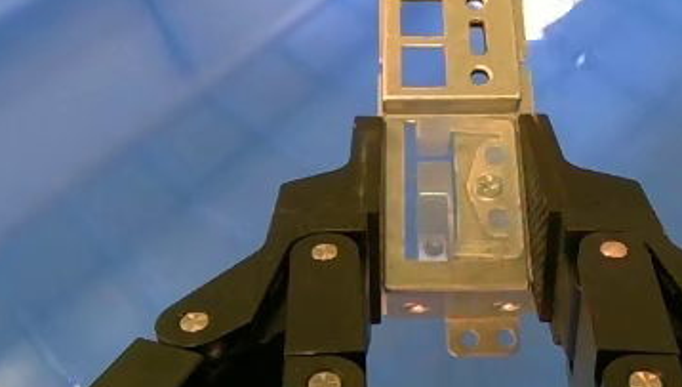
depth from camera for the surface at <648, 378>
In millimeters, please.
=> Approximately 95 mm
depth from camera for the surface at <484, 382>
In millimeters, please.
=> Approximately 225 mm
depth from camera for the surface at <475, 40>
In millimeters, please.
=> Approximately 168 mm
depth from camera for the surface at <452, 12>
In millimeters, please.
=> Approximately 169 mm
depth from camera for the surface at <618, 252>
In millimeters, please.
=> Approximately 117 mm
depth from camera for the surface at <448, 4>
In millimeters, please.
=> Approximately 169 mm
